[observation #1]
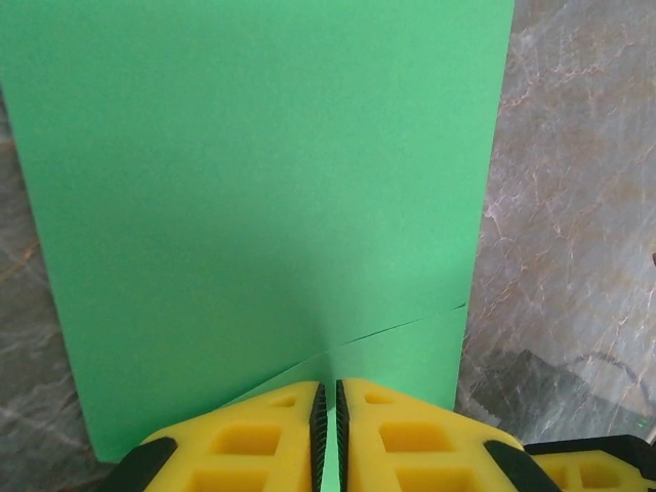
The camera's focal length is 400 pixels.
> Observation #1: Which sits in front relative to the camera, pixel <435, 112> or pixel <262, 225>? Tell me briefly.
Pixel <262, 225>, I think.
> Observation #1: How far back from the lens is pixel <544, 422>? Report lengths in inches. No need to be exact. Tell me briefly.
Estimated at 7 inches.
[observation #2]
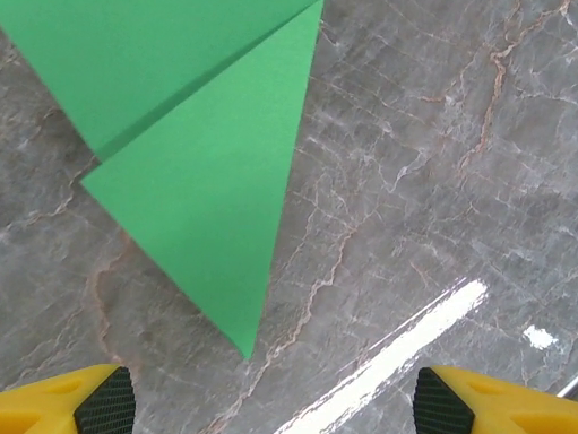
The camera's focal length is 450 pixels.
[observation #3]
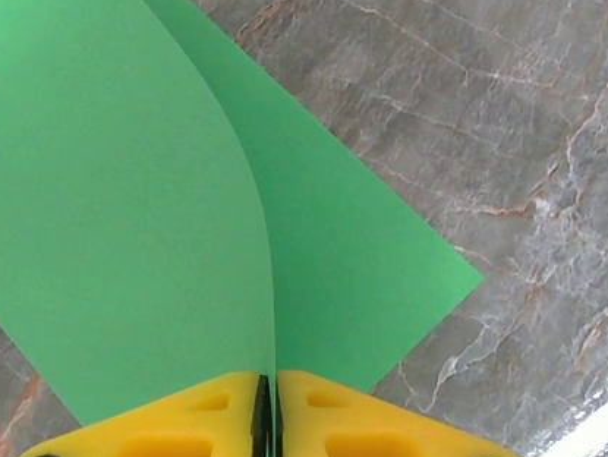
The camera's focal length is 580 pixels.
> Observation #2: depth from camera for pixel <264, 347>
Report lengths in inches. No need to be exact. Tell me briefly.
Somewhere near 7 inches.
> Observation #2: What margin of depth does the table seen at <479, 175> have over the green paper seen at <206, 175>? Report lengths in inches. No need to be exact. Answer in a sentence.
The table seen at <479, 175> is farther by 3 inches.
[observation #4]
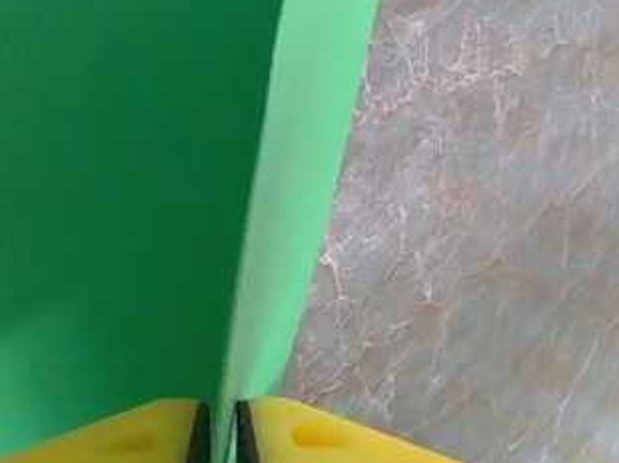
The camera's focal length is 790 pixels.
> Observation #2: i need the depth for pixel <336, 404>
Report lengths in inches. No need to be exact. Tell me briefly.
8 inches.
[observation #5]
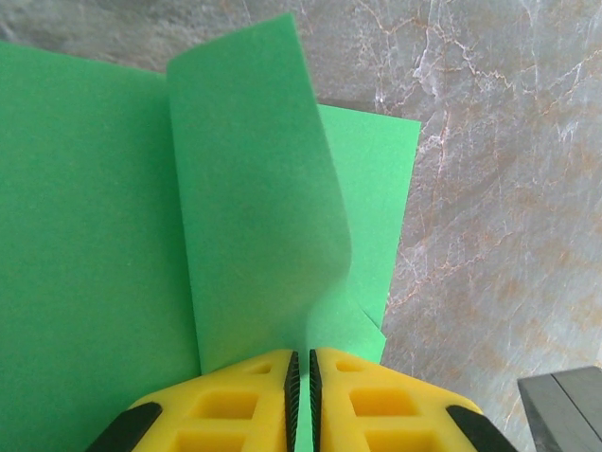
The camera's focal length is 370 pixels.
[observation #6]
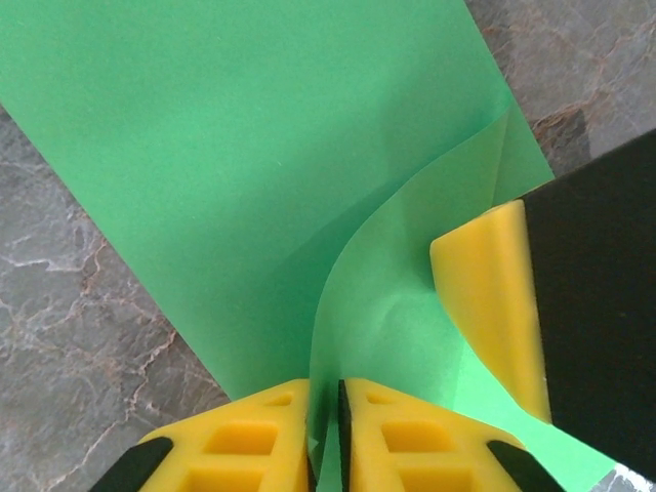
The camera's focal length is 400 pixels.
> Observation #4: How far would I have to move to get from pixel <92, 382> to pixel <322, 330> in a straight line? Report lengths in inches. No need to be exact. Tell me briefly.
~3 inches
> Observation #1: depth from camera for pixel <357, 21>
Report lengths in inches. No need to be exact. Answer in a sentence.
It's about 3 inches away.
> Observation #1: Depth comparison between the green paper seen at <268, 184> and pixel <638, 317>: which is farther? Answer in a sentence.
Pixel <638, 317> is the more distant one.
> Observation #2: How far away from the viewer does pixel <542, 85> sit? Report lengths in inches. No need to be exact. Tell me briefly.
9 inches or so.
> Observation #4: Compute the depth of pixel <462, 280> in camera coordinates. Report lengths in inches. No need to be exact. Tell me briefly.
About 9 inches.
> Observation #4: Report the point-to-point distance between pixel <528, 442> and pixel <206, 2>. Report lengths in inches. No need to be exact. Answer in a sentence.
They're about 10 inches apart.
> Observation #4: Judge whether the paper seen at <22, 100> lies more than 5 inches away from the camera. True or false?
false
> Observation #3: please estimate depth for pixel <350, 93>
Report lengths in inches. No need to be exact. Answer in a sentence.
I'd estimate 6 inches.
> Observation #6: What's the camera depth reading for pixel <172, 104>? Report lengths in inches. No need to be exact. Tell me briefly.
3 inches, roughly.
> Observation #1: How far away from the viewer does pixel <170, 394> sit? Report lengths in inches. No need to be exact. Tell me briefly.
Maybe 3 inches.
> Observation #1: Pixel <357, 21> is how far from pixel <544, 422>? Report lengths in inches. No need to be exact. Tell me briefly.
Straight line: 7 inches.
